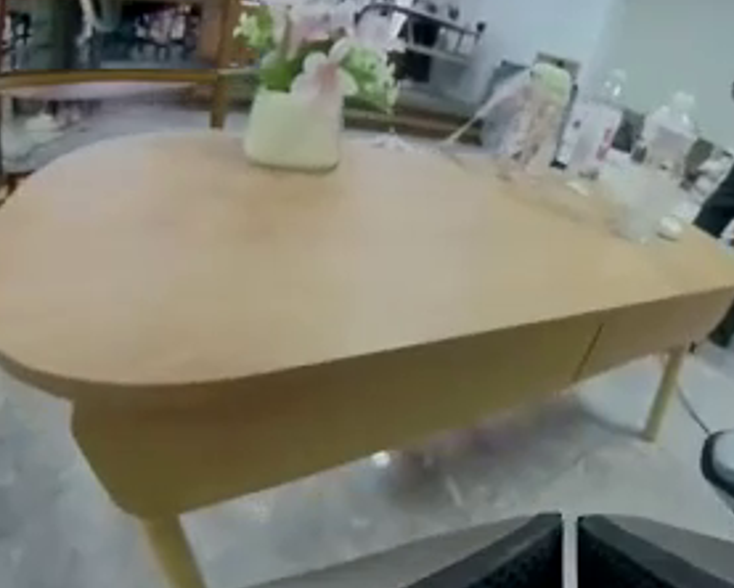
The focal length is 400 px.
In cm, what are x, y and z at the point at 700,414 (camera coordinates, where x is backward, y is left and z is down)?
(-75.4, -82.4, 32.3)

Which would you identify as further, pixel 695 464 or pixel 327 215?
pixel 695 464

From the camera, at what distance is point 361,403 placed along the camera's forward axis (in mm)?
235

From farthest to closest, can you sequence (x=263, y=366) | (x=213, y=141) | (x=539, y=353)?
(x=213, y=141), (x=539, y=353), (x=263, y=366)

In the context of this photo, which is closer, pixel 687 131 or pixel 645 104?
pixel 687 131

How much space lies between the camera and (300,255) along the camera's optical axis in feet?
0.96

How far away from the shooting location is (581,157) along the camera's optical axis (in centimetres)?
61.6

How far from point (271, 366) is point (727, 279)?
1.778 feet

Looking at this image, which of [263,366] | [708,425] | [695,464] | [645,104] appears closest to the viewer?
[263,366]

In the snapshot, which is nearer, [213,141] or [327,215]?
[327,215]

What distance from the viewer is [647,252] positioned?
41.5 cm

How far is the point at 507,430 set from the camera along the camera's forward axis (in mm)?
728

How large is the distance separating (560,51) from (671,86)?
3.704 ft

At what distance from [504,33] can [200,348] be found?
178.49 inches

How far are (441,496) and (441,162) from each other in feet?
1.72

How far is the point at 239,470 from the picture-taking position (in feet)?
0.75

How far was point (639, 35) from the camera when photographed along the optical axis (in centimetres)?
248.4

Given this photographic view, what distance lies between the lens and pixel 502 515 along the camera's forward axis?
0.57 meters

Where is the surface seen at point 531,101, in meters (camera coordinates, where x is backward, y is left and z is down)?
(-0.532, -0.216, -0.290)

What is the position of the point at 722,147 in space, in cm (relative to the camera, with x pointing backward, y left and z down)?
(-205.4, -243.1, -119.0)

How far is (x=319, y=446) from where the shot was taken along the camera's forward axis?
0.24 metres

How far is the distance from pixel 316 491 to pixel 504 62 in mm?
3699

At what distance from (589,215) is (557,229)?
0.13 meters
